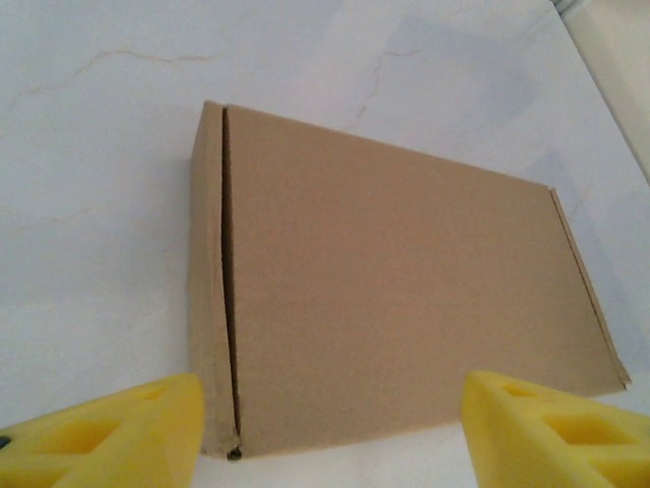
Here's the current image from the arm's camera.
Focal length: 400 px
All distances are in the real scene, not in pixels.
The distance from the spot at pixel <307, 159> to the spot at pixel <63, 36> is 162 millimetres.
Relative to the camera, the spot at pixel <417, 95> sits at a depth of 377 millimetres.
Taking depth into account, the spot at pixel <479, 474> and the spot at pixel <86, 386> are 162 millimetres apart.
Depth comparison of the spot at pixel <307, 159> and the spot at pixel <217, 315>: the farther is the spot at pixel <307, 159>.
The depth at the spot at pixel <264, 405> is 148 millimetres.
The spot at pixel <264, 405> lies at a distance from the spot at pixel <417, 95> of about 324 millimetres.
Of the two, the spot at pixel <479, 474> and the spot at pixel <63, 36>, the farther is the spot at pixel <63, 36>.
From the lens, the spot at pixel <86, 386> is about 171 millimetres away.
